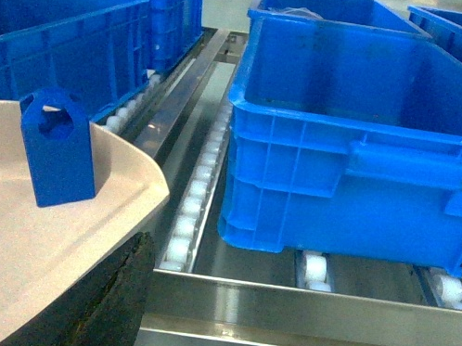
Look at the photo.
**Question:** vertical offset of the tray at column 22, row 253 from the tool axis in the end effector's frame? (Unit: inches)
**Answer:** down: 4.6 in

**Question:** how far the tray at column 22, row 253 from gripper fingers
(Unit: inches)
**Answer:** approx. 9.4 in

